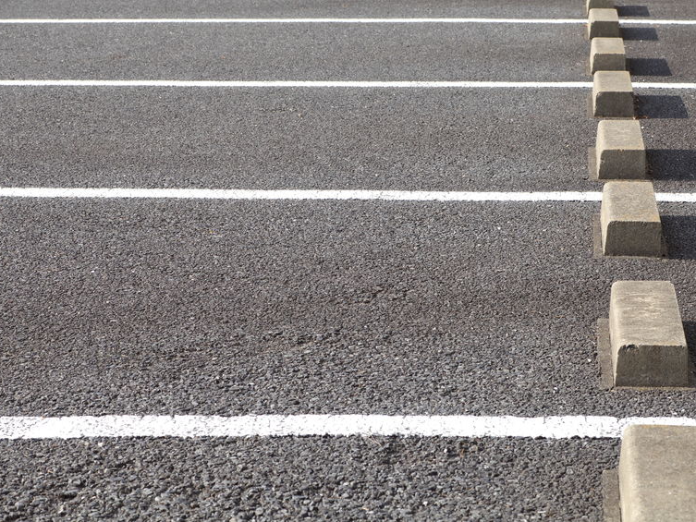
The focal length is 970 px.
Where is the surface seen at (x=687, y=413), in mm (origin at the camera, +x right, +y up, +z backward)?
(1137, -511, -3265)

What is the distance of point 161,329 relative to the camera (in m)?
3.89

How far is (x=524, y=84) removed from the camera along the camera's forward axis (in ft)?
23.9

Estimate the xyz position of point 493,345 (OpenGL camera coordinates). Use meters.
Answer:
(0.56, -0.32, -3.74)

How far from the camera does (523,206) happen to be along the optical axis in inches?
201

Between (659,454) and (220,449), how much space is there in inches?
52.7

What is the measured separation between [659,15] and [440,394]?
714cm

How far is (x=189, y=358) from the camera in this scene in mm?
3671

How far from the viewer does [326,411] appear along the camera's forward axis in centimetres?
331

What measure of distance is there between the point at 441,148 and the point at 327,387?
2.86 m

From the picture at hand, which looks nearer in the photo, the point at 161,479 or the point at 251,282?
the point at 161,479

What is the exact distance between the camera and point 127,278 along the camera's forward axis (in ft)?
14.3

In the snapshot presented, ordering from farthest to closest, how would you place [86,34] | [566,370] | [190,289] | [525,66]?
[86,34] > [525,66] > [190,289] > [566,370]

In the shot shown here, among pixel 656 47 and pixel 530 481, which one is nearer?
pixel 530 481

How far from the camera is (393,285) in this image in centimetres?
424

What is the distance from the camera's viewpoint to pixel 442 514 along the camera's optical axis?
9.20 ft

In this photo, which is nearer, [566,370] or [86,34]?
[566,370]

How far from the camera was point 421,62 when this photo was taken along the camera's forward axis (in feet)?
25.9

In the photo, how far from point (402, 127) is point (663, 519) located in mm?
4158

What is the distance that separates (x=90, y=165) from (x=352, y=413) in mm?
3125

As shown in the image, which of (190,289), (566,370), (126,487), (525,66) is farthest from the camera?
(525,66)

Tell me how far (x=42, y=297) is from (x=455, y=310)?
1770mm

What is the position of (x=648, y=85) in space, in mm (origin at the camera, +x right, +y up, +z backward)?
(2227, 1302, -7221)
